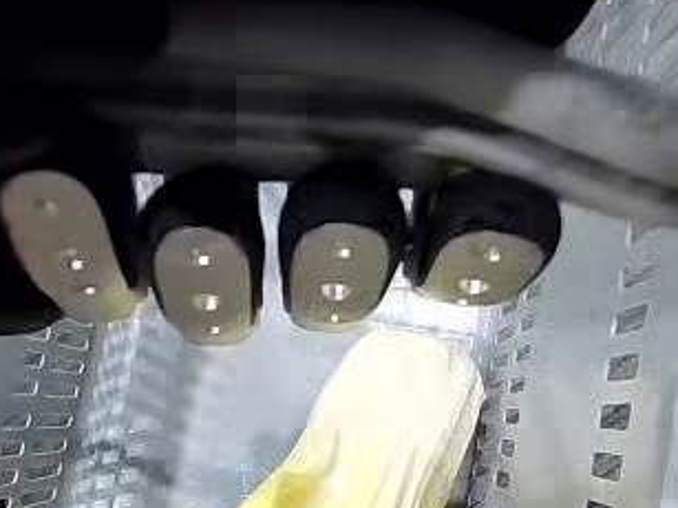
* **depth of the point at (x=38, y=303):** 3.5 inches.
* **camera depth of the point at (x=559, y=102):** 2.8 inches.
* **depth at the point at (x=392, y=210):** 3.2 inches.
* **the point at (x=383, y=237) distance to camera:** 3.2 inches.
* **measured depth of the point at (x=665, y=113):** 2.9 inches.
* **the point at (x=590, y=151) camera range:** 2.9 inches.
